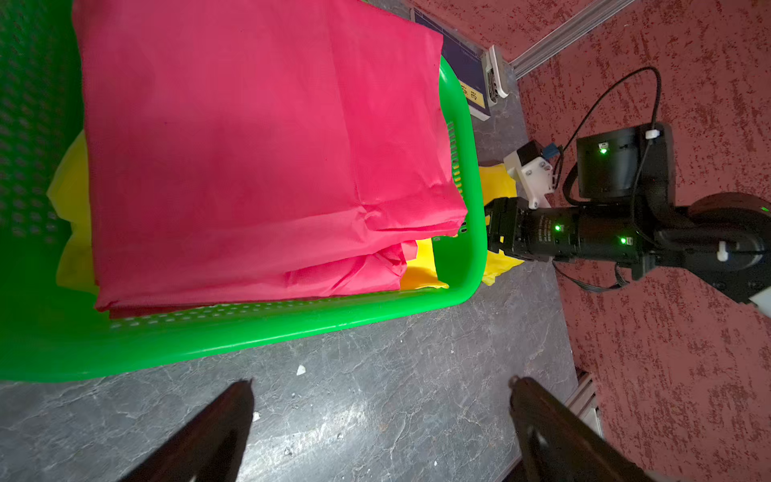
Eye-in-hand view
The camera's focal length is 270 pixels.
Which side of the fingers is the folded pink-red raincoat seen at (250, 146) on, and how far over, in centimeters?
7.7 left
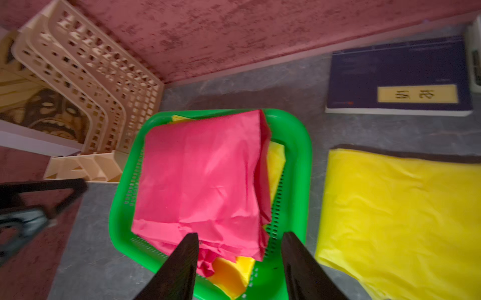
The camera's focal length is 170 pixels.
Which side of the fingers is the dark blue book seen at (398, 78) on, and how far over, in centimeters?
27.6 right
